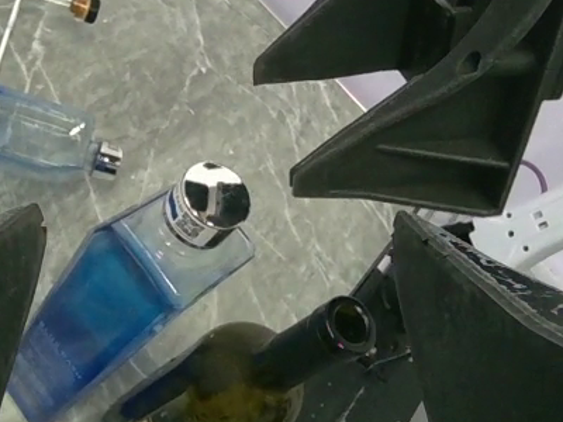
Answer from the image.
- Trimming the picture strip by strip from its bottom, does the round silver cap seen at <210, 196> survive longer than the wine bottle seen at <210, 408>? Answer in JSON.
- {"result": "yes"}
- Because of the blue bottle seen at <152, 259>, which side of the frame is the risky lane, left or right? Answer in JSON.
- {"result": "left"}
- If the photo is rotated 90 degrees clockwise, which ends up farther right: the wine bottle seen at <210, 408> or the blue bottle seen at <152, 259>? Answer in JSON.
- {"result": "the blue bottle"}
